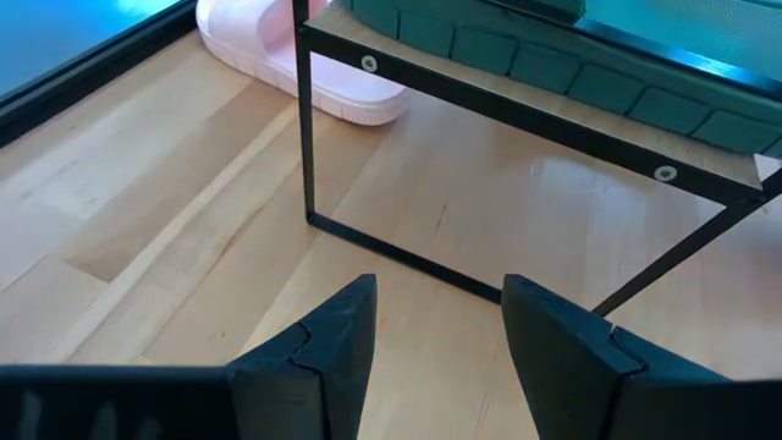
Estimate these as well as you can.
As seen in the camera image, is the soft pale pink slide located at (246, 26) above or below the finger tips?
The soft pale pink slide located at (246, 26) appears above the finger tips in the camera image.
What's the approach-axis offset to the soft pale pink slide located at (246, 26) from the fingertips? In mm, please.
Close to 298 millimetres.
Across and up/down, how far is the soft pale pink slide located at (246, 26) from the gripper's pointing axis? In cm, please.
Go 14.5 centimetres to the left and 10.2 centimetres up.
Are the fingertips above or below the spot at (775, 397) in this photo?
The fingertips appear above the spot at (775, 397) in the photo.
